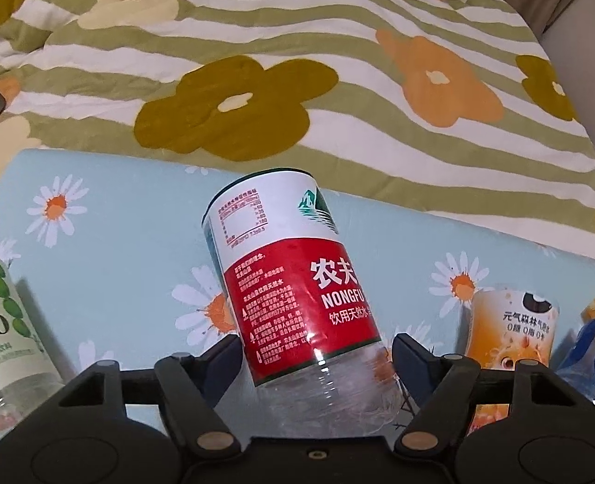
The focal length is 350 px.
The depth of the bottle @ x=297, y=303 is 5.3 inches.
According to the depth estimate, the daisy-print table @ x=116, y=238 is 7.6 inches from the camera.
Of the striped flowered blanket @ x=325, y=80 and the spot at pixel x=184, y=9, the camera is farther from the spot at pixel x=184, y=9.
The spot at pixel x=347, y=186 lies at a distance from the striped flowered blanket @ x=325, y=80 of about 7.4 inches.
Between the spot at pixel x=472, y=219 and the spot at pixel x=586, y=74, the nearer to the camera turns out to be the spot at pixel x=472, y=219.
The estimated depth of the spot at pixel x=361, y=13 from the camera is 22.9 inches.
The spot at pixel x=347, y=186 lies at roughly 16.9 inches from the camera.
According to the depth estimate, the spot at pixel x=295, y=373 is 5.1 inches from the camera.
